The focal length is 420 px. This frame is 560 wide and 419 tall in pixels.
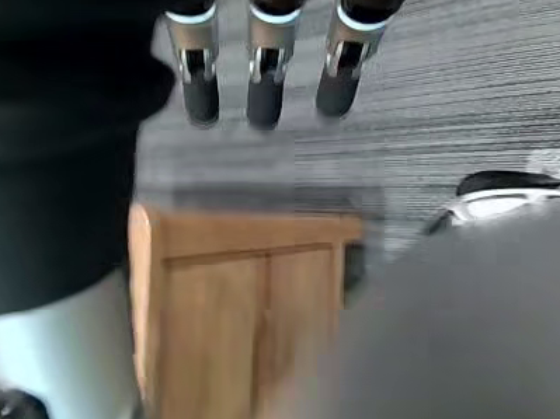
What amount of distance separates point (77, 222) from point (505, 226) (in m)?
0.125

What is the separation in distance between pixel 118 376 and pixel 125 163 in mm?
54

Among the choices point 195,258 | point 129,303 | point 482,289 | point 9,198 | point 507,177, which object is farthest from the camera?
point 507,177

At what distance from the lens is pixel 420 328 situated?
0.118m

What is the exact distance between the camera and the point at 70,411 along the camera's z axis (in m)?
0.087

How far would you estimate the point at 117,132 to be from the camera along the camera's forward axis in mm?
59

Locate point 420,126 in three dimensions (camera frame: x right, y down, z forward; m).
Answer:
(0.194, -0.116, 0.617)

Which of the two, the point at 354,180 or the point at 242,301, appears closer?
the point at 242,301

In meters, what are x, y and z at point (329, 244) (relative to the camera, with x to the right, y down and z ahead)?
(0.065, 0.048, 0.582)

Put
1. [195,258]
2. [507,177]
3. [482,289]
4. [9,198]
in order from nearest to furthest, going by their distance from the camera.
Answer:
[9,198] → [482,289] → [195,258] → [507,177]

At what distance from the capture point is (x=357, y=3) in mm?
115

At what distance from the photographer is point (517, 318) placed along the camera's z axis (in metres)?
0.111

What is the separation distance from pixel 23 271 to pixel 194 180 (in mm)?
749

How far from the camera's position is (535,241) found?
5.06 inches

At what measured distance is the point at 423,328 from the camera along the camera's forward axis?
11.8 centimetres

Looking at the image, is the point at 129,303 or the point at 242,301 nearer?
the point at 129,303

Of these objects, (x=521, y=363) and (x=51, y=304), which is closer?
(x=51, y=304)

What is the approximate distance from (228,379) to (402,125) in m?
0.425

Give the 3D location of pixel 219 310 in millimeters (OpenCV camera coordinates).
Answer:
(-57, 95, 392)

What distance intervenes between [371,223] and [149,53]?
0.602 meters

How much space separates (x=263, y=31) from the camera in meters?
0.135

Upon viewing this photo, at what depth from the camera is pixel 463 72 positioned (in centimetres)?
59.7

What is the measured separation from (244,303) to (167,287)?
11.1 cm
